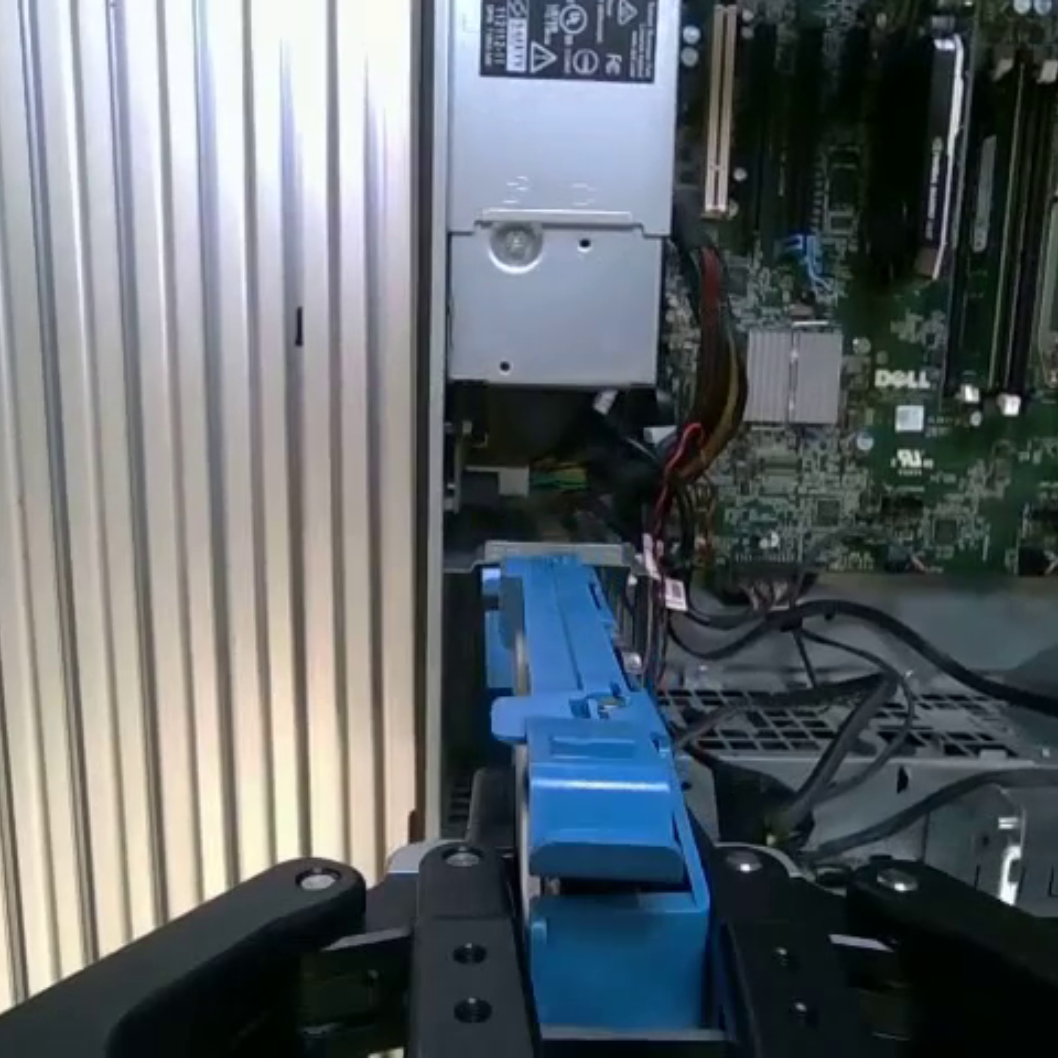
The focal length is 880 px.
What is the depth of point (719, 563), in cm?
43.5
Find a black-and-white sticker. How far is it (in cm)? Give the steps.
Position in the image: (534, 38)
Endpoints: (481, 41), (655, 41)
Size in pixels = 655 - 481 = 174 px
True size ≈ 5.1 cm
Distance from the camera = focal length · true size / size in pixels = 880 · 5.1 / 174 = 25.8 cm
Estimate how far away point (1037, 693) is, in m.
0.382
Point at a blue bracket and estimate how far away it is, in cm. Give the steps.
Position in the image: (618, 942)
Endpoints: (524, 806), (677, 781)
Size in pixels = √((677 - 524)² + (806 - 781)²) = 155 px
True size ≈ 2.0 cm
Distance from the camera = focal length · true size / size in pixels = 880 · 2.0 / 155 = 11.4 cm
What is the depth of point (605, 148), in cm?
26.0
